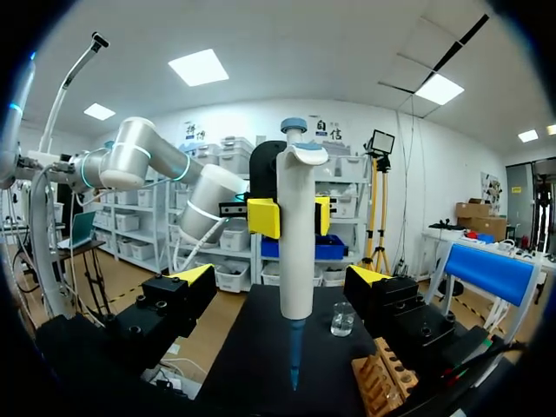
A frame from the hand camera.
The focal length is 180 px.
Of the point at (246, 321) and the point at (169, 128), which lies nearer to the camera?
The point at (246, 321)

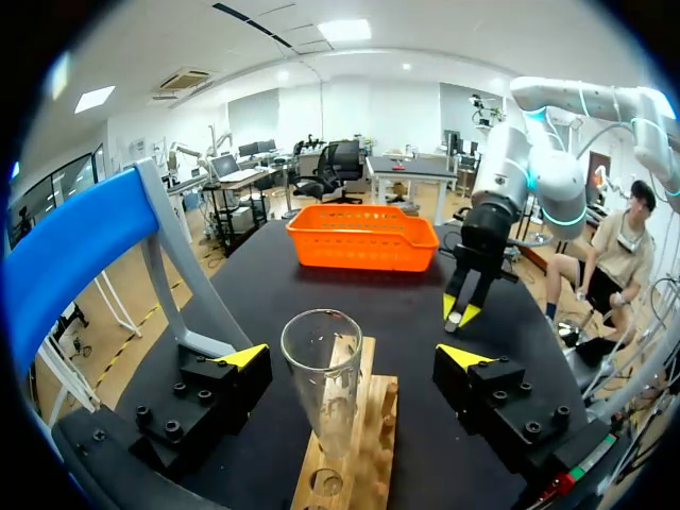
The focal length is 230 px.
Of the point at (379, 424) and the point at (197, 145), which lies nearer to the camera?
The point at (379, 424)

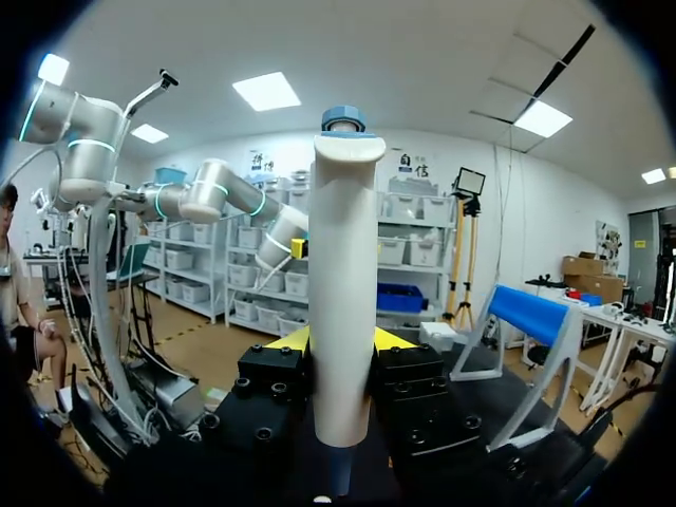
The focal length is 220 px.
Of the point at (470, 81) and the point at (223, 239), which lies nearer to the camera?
The point at (470, 81)

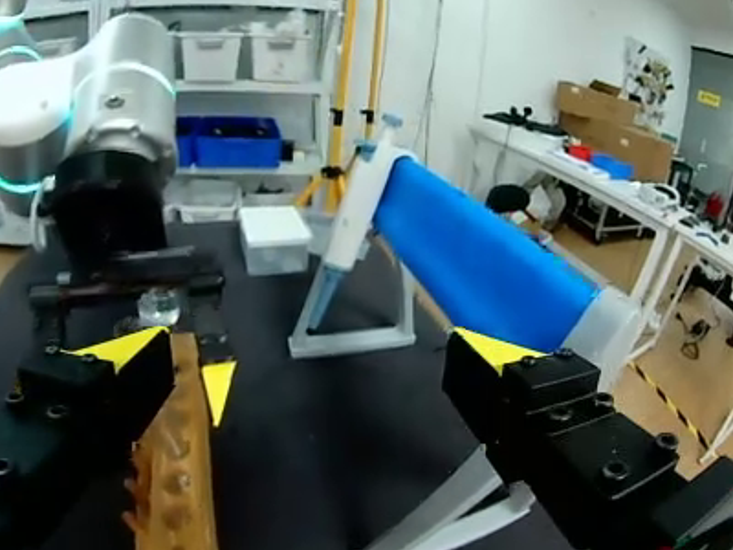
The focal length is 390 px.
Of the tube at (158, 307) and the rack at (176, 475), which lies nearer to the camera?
The rack

